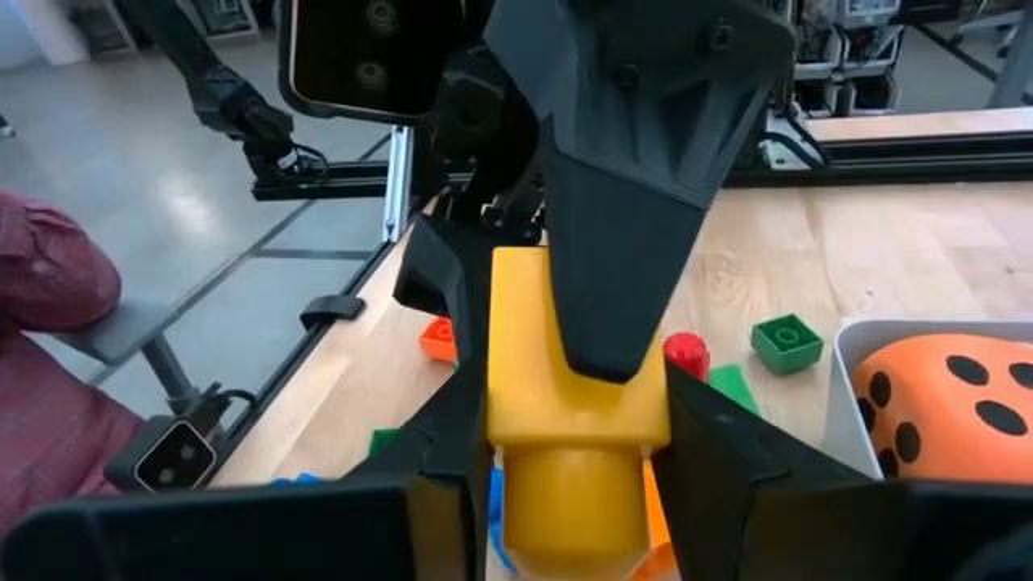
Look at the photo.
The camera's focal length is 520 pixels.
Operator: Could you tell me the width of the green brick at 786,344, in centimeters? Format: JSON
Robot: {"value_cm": 3.7}
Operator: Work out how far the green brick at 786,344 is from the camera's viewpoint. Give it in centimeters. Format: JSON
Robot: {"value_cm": 34.2}
